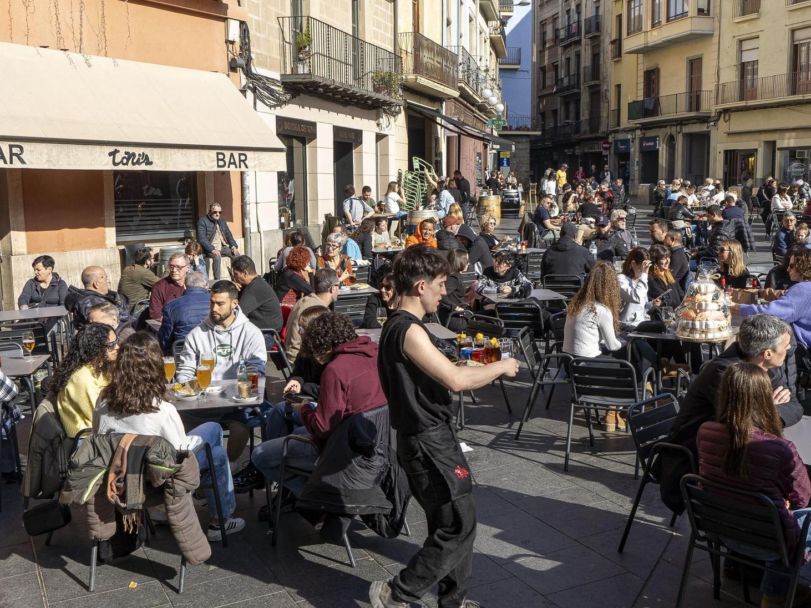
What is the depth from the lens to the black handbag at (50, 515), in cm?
476.6
